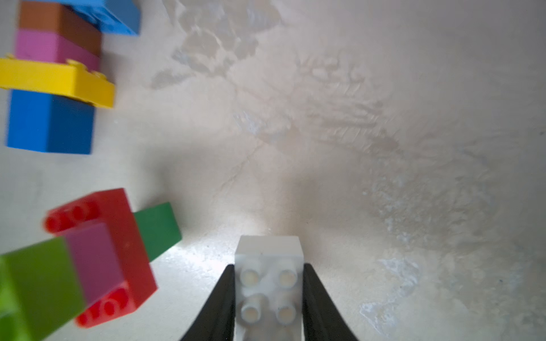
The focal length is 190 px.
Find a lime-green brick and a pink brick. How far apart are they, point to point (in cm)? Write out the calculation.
Lime-green brick: at (42, 301), depth ≈ 7.2 cm
Pink brick: at (54, 44), depth ≈ 13.1 cm
Offset in the image plane ≈ 14.0 cm
Depth offset = 13.1 − 7.2 = 5.9 cm
Distance = √(offset in the image plane² + depth offset²) = √(14.0² + 5.9²) = 15.2 cm
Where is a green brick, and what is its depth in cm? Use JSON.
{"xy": [156, 222], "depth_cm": 13.8}
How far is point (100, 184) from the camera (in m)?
0.163
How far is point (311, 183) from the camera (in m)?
0.150
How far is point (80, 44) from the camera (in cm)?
14.5
